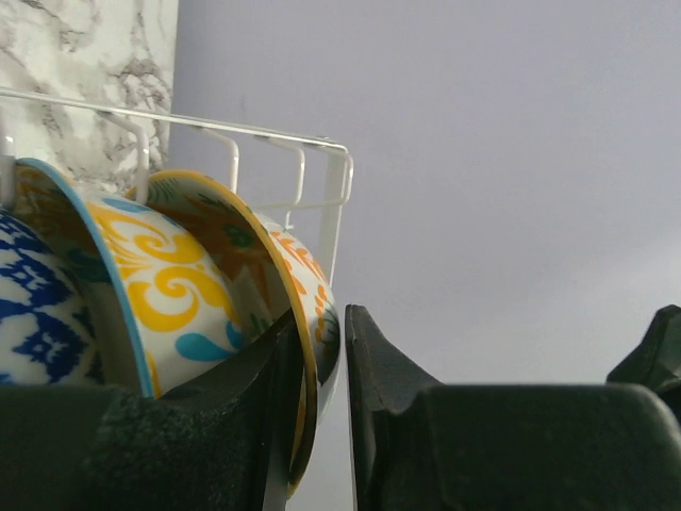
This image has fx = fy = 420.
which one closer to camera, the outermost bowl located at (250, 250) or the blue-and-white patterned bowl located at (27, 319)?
The blue-and-white patterned bowl, I think.

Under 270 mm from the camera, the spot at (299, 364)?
Yes.

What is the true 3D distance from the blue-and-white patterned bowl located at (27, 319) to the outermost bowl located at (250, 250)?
Somewhere around 69 mm.

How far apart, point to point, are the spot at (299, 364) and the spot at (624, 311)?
About 589 mm, straight-line.

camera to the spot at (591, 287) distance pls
Around 556 mm.

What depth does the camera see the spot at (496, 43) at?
It's about 506 mm away.

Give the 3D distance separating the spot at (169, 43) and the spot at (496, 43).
Estimated: 382 mm.

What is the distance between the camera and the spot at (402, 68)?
Somewhere near 513 mm.

